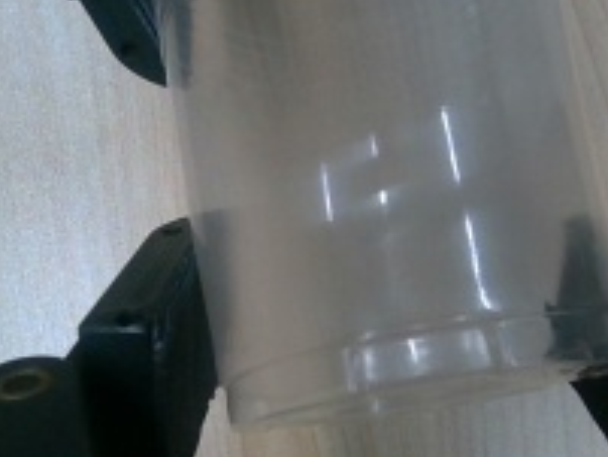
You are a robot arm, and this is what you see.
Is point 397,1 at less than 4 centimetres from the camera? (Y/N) N
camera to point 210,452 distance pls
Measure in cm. about 19.1 centimetres
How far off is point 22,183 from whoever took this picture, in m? about 0.186 metres
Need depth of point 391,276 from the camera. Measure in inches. about 2.9 inches
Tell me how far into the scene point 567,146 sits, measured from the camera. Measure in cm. about 8.3 centimetres
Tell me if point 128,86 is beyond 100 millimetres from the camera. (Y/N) Y
